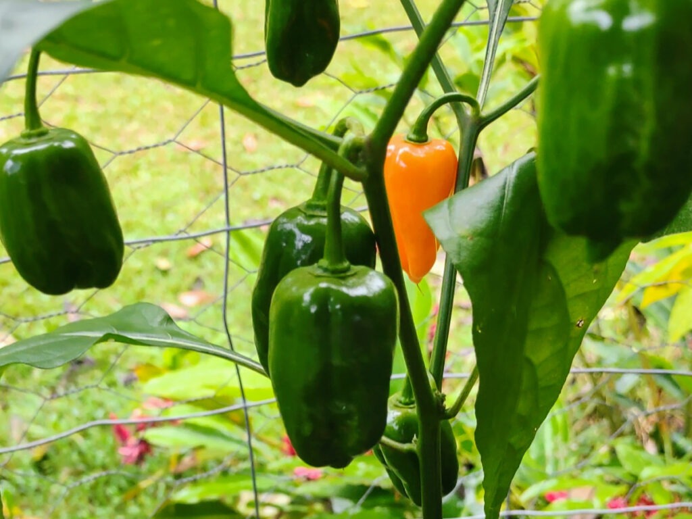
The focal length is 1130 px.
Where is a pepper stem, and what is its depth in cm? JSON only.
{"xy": [335, 213], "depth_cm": 36.6}
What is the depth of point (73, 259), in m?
0.428
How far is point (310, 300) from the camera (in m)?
0.368
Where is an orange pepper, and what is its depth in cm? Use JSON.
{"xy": [417, 196], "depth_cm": 45.8}
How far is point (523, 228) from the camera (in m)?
0.372
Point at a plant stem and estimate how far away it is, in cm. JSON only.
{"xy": [449, 266], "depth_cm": 44.7}
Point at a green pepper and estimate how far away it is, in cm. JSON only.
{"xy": [333, 351], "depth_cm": 37.2}
